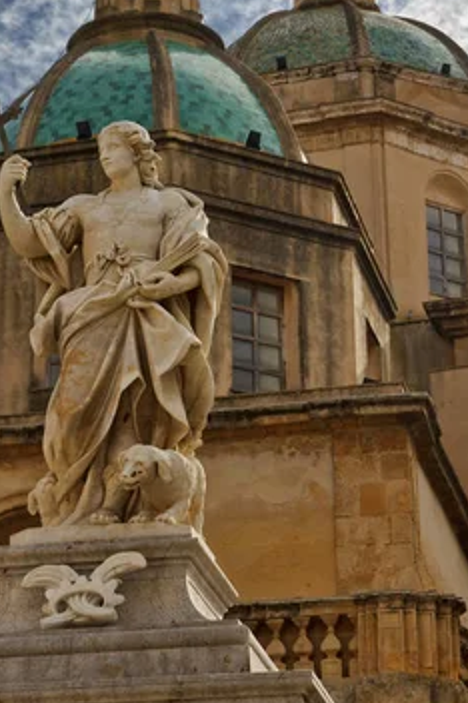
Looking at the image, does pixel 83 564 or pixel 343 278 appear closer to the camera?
pixel 83 564

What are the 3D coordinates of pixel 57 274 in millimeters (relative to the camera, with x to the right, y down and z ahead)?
(-938, -408, 10871)

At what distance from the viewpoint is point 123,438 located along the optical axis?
33.4 ft

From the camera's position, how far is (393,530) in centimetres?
2156

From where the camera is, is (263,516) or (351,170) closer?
(263,516)

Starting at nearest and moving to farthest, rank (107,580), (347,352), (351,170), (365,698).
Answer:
(107,580), (365,698), (347,352), (351,170)

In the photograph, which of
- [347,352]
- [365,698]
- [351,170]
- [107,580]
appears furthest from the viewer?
[351,170]

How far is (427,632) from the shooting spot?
1906cm

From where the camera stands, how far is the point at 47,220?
35.7ft

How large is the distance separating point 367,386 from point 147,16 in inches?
404

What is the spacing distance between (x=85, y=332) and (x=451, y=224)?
26959mm

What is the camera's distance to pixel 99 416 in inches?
400

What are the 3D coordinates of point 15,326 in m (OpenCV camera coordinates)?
(-2.88, -0.33, 27.01)

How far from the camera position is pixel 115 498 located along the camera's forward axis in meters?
9.97

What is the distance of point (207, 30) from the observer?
3150 cm

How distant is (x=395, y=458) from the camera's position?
21866 mm

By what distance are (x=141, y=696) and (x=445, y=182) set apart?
95.1 feet

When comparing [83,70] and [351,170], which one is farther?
[351,170]

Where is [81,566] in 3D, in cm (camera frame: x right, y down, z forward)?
(-72, 101, 972)

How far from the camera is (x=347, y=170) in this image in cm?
3621

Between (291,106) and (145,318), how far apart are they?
27.2 m

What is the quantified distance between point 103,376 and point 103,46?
21118mm

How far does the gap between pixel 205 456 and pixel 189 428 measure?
12262 mm
